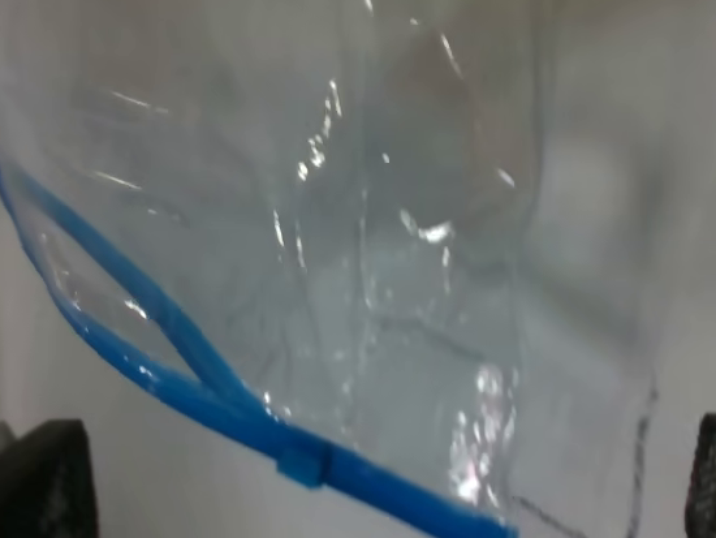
How far into the scene is pixel (212, 180), counting from the camera?
Approximately 27.5 cm
I'm trying to tell which is farther from the camera, pixel (682, 482) or pixel (76, 104).
Pixel (76, 104)
Does pixel (74, 280) fall at a range of less than 20 cm from the camera?
No
nearer the camera? pixel (219, 155) or pixel (542, 246)
Pixel (542, 246)
